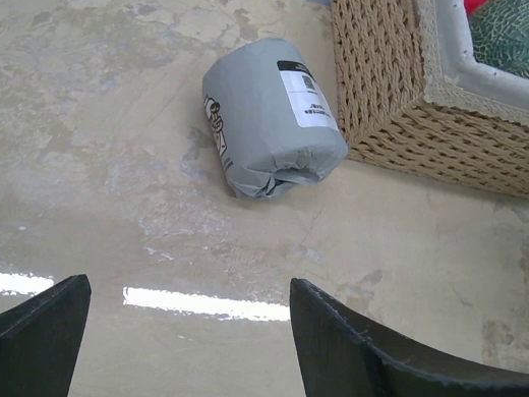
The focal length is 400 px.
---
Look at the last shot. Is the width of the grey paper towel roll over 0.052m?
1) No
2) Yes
2

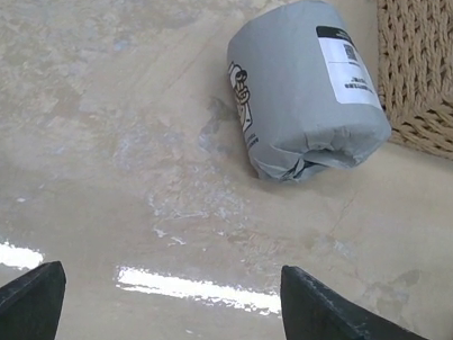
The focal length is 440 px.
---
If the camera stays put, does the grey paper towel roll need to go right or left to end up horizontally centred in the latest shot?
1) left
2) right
1

